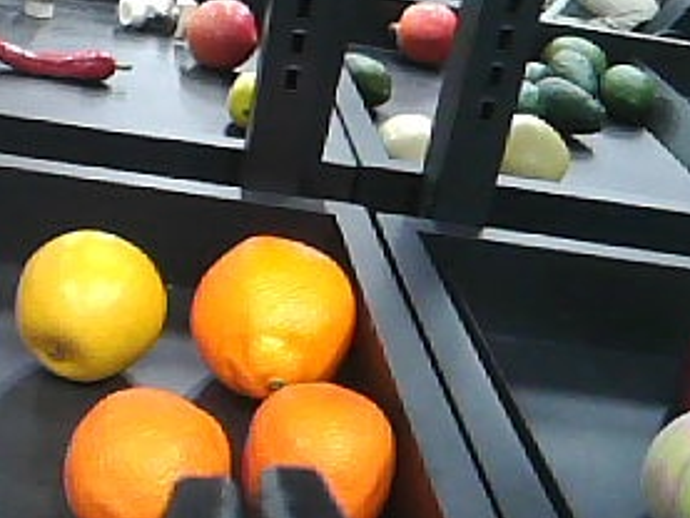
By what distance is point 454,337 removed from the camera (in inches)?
27.16

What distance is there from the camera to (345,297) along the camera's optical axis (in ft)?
2.32

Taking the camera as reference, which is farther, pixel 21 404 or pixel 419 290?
pixel 419 290

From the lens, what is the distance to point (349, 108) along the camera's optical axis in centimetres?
106.2

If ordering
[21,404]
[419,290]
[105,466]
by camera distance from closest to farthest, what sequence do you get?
[105,466]
[21,404]
[419,290]

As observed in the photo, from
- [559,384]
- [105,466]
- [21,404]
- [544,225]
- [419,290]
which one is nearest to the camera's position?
[105,466]

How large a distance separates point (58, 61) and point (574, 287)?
600 mm

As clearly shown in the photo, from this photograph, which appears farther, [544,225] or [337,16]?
[544,225]

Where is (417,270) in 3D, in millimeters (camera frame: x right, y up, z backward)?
(45, -7, -771)

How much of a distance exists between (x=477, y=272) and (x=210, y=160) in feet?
0.70

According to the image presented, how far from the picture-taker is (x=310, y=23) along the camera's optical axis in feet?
2.64

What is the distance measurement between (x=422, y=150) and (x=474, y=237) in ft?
0.63

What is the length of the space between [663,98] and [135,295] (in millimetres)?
979

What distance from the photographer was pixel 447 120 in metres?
0.85

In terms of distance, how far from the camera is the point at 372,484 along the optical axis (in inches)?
22.51

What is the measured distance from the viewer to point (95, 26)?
4.721 ft

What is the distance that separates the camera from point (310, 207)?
83.4 centimetres

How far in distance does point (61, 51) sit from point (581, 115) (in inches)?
22.32

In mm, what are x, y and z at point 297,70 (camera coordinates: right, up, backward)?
(-31, 125, -817)

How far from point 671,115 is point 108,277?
0.96m

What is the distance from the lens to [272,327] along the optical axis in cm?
67.4

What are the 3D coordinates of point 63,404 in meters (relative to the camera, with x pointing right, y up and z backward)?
(-0.154, -0.080, -0.666)
